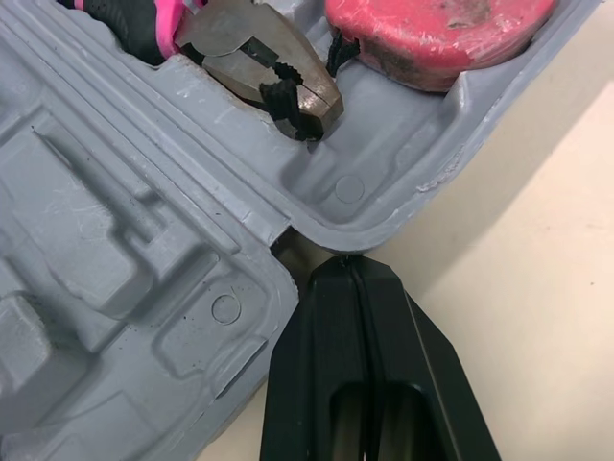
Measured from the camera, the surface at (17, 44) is 12.3 centimetres away.
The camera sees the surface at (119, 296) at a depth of 9.3 centimetres.
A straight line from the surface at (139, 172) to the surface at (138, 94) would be 2.6 centimetres long.
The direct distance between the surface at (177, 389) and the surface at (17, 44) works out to 12.3 centimetres.
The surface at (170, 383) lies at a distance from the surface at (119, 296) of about 2.6 centimetres.
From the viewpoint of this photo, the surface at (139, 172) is 10.2 centimetres away.
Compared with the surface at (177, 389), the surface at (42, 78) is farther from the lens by 2.3 centimetres.
